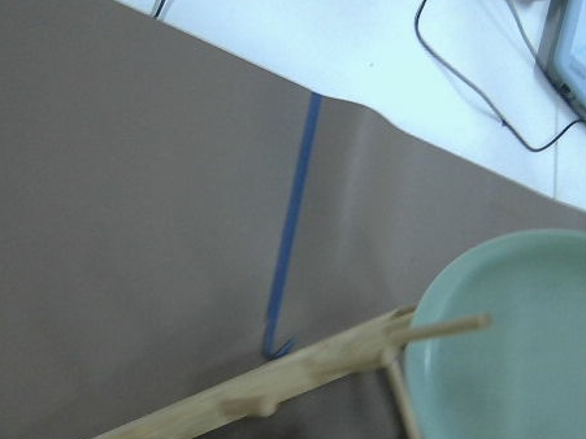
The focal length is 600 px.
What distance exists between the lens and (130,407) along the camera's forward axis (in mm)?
388

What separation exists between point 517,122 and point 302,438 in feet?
1.666

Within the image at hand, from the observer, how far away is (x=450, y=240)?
21.47 inches

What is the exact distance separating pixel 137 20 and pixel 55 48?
69 millimetres

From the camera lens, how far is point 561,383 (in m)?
0.370

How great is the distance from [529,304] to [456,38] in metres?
0.465

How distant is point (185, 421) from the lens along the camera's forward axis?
1.149 ft

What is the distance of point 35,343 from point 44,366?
0.016 meters

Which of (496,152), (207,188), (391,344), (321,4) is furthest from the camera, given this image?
(496,152)

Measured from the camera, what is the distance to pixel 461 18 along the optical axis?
761 millimetres

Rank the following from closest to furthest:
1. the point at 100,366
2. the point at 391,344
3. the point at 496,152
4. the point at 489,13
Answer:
the point at 391,344 → the point at 100,366 → the point at 496,152 → the point at 489,13

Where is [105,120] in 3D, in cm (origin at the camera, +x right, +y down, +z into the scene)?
(-13.4, -7.1, 43.2)

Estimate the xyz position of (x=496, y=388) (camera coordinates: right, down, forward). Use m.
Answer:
(0.124, 0.103, 0.369)

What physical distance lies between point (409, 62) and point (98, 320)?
47.4cm

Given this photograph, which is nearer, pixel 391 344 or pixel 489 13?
pixel 391 344

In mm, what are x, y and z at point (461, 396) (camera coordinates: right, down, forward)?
(102, 107, 364)

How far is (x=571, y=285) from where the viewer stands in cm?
37.9

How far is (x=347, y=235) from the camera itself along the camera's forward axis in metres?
0.499

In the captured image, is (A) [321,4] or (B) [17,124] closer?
(B) [17,124]

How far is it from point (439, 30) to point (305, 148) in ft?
1.096

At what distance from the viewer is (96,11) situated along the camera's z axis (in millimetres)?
453

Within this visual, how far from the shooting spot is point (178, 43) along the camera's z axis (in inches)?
18.75

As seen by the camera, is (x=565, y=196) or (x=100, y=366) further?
(x=565, y=196)
